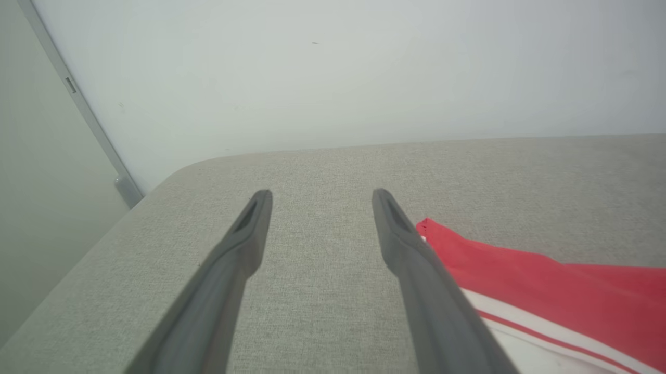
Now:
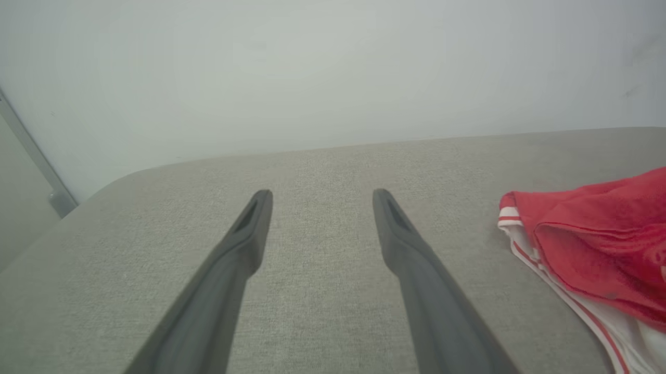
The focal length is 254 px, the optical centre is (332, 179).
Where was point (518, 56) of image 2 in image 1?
[584, 53]
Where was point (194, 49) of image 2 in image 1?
[253, 46]
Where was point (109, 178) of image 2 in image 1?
[168, 166]
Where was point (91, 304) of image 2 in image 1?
[184, 283]
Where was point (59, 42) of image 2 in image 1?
[129, 39]
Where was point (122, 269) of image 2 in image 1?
[206, 253]
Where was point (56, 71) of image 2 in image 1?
[125, 66]
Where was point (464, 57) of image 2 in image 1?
[526, 54]
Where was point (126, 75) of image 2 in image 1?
[189, 71]
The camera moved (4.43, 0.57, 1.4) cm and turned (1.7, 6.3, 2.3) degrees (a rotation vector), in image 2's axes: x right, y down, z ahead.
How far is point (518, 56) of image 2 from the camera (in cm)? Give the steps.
Match in image 1: (584, 53)
Lens distortion: too large to triangulate
Depth by eye ~ 52.6 cm
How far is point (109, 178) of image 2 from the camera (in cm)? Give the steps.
Match in image 1: (168, 166)
Lens distortion: too large to triangulate
Depth by eye ~ 66.3 cm
